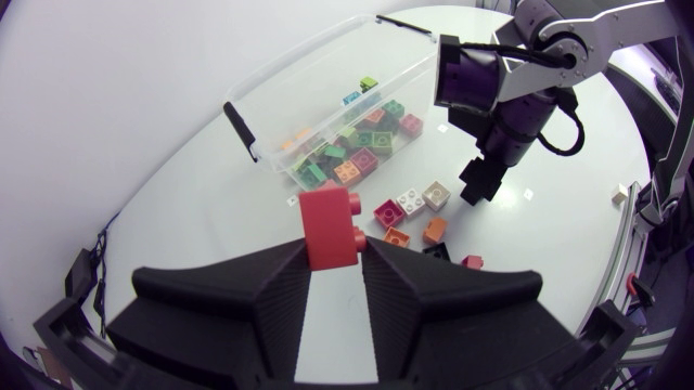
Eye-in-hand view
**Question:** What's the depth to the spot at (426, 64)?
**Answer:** 10.1 inches

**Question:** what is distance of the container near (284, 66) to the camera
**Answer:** 13.5 inches

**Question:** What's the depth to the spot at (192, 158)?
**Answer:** 21.1 inches

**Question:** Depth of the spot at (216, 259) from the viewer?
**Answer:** 15.0 inches

